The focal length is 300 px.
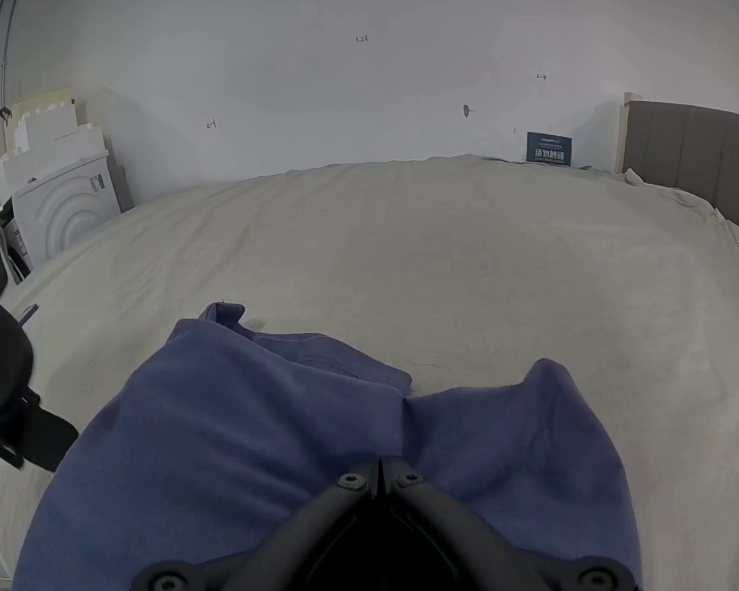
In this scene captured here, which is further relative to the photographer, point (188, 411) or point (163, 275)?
point (163, 275)

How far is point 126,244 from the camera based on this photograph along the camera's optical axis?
1.600ft

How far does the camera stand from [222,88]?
0.945m

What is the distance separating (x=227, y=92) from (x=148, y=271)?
3.395 ft

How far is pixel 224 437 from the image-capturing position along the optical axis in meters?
0.110

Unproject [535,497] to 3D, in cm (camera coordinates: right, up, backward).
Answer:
(6.7, -8.1, -9.2)

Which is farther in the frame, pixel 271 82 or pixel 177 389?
pixel 271 82

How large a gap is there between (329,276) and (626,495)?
9.84 inches

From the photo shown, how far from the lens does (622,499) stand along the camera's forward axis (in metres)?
0.075

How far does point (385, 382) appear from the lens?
15.0cm

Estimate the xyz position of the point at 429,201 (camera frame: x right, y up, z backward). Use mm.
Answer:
(84, 136, -418)

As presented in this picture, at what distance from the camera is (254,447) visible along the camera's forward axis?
111 millimetres

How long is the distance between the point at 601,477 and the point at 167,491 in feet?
0.600

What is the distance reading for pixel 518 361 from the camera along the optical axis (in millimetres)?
157

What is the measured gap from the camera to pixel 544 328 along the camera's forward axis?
0.579 ft

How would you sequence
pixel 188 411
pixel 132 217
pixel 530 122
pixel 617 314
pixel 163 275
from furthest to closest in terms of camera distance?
pixel 530 122 → pixel 132 217 → pixel 163 275 → pixel 617 314 → pixel 188 411

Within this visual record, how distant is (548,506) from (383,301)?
6.53 inches

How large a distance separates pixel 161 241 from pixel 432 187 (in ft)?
1.549

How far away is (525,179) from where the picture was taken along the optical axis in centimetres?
54.8

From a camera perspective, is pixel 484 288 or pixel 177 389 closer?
pixel 177 389

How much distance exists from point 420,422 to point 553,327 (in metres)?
0.119

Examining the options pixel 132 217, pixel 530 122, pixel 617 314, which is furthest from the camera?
pixel 530 122

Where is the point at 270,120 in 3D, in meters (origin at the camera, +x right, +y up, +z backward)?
(-0.379, 0.674, -1.006)
